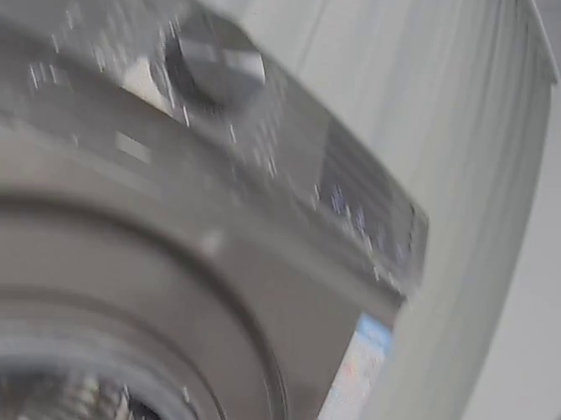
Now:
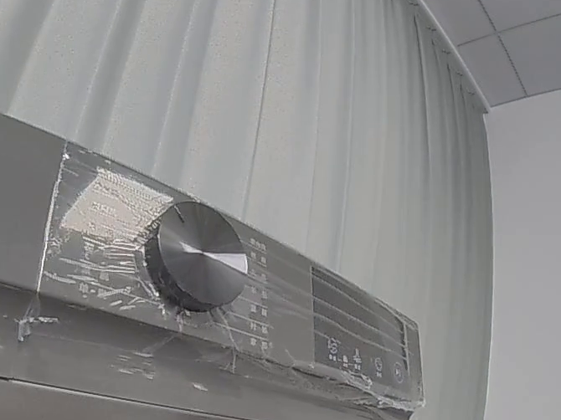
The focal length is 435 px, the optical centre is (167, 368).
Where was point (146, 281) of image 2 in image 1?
[162, 69]
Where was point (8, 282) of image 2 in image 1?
[28, 31]
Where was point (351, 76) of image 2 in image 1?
[422, 3]
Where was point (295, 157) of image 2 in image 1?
[347, 66]
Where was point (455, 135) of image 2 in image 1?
[518, 93]
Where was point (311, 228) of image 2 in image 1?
hidden
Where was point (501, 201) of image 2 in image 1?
[550, 173]
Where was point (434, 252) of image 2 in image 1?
[470, 202]
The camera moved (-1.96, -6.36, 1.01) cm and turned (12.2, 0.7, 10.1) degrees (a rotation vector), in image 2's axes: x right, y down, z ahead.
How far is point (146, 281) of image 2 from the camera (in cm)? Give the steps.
Match in image 1: (162, 69)
Lens distortion: too large to triangulate
Depth ≈ 21.2 cm
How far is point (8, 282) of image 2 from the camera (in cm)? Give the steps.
Match in image 1: (28, 31)
Lens distortion: too large to triangulate
Depth ≈ 17.2 cm
